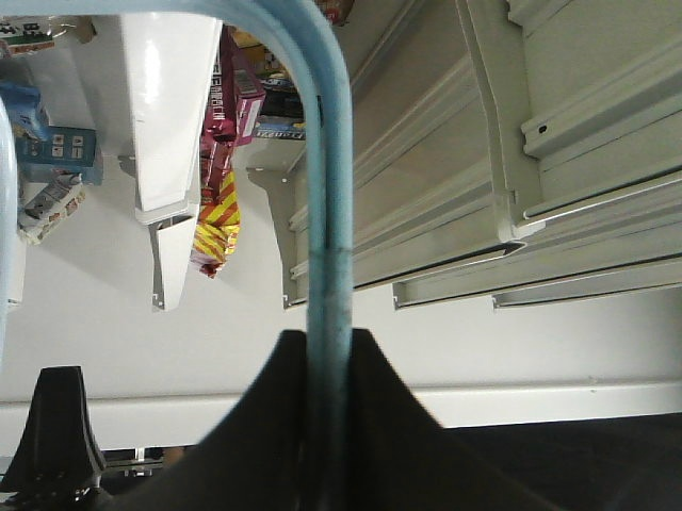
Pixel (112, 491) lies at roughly 13.4 inches from the camera.
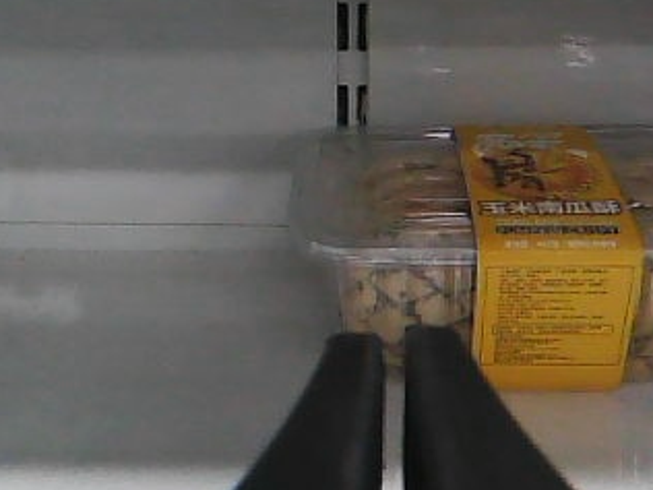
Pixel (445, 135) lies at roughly 22.2 inches from the camera.
